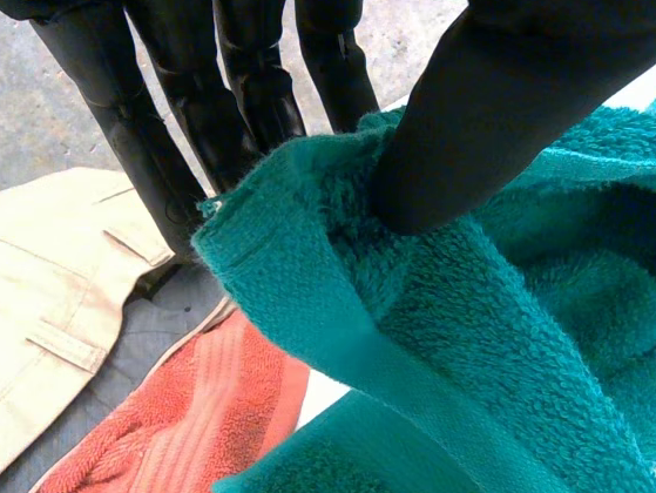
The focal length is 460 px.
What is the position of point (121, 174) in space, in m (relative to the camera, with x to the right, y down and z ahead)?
(-0.185, -0.065, 0.408)

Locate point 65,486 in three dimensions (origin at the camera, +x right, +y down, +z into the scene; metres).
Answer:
(-0.134, 0.122, 0.228)

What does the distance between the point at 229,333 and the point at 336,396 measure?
8.1cm

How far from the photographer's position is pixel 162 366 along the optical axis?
0.899 ft

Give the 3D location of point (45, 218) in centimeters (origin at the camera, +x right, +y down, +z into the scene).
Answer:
(-20.6, -2.0, 32.8)

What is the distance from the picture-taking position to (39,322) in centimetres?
27.2

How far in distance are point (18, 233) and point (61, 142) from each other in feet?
0.971

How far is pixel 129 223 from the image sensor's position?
0.305 meters

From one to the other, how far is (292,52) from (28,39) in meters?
0.324

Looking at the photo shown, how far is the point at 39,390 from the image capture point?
0.815 feet

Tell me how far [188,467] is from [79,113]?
49.6cm

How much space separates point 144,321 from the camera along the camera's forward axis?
283 millimetres

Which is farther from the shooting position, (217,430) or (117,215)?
(117,215)

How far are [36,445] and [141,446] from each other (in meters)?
0.054

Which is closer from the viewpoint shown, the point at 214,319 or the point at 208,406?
the point at 208,406

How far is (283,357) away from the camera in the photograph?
0.948 feet

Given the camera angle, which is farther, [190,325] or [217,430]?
[190,325]

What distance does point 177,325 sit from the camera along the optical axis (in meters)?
0.295

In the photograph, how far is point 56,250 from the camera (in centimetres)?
30.0

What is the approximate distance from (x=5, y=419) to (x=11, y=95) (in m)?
0.447

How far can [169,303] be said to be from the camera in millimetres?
307
